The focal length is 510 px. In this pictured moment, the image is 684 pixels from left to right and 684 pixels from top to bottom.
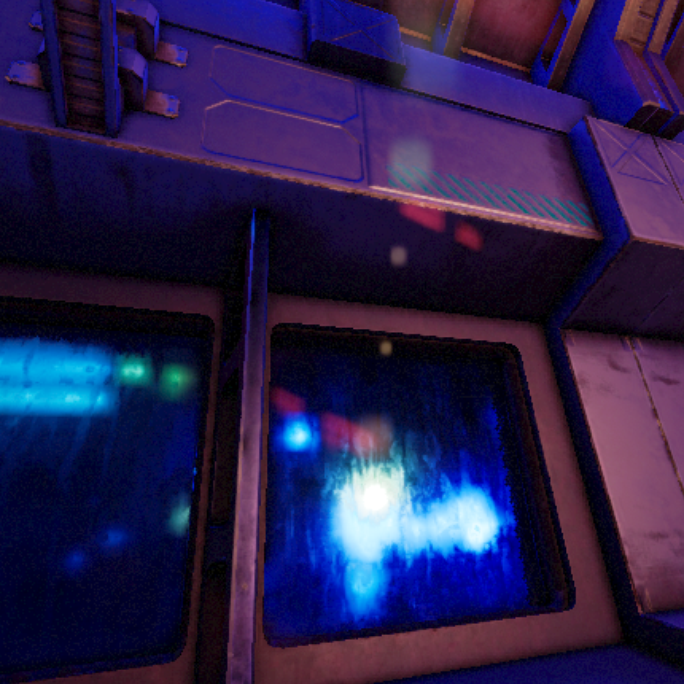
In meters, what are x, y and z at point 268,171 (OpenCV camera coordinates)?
(-0.25, -0.60, 1.76)

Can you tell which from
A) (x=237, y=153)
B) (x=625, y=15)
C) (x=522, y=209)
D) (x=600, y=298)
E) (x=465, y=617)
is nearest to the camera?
(x=237, y=153)

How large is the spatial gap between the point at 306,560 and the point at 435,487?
610 mm

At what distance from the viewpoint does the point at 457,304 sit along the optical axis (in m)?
2.36

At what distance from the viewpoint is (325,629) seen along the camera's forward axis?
6.11 ft

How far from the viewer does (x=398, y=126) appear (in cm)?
207

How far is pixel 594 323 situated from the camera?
2.40 m

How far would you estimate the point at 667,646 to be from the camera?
1.76 metres

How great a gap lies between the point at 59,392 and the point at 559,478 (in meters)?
2.01

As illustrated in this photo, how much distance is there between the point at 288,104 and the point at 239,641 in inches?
69.0

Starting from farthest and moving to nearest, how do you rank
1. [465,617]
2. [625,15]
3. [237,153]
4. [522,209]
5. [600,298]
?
[625,15] > [600,298] > [522,209] > [465,617] > [237,153]

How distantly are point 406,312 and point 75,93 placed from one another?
1.47 m

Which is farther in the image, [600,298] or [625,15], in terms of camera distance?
[625,15]

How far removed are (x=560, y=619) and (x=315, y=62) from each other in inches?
94.6

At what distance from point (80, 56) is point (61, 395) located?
45.0 inches

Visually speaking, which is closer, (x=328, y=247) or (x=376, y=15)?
(x=328, y=247)

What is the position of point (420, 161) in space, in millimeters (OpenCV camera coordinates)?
(328, -742, 2015)

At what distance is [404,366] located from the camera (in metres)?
2.41

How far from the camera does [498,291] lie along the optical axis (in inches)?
91.6

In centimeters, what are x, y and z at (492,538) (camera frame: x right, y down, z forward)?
(65, 83, 217)

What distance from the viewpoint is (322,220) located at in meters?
1.92

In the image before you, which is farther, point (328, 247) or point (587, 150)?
point (587, 150)

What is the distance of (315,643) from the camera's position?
5.60 ft
